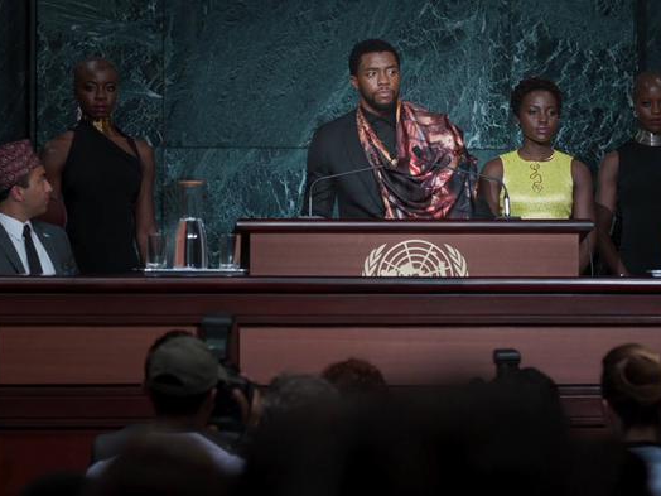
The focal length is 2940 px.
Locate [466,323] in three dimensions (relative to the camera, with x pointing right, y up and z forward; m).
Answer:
(0.47, -0.26, 10.09)

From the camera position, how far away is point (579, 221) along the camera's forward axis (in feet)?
37.9

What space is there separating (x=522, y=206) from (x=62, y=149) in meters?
2.38

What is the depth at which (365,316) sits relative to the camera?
10078 millimetres

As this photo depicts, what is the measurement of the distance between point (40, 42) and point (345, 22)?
196 cm

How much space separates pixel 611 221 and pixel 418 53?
3624 millimetres

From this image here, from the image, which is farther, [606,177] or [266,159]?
[266,159]

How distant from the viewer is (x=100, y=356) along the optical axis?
9.94 m

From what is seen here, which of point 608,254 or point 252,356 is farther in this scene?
point 608,254

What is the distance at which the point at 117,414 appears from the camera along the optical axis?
389 inches

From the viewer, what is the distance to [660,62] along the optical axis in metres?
18.1

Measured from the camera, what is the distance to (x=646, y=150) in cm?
1531

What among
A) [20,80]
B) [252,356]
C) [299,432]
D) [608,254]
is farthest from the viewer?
[20,80]

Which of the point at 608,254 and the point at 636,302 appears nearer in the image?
the point at 636,302

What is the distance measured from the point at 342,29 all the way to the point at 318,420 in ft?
57.9

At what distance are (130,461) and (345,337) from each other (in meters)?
9.35

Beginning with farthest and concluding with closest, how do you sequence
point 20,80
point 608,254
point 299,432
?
point 20,80 > point 608,254 > point 299,432

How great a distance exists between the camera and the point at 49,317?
32.7 feet

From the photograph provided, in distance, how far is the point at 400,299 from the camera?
10109mm

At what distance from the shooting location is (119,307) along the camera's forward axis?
999cm

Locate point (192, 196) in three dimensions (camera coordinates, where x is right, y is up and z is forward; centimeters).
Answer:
(-54, 20, 1152)

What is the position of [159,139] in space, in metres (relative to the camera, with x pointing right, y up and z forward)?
(-1.05, 0.67, 18.10)

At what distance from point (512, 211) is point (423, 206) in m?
0.81
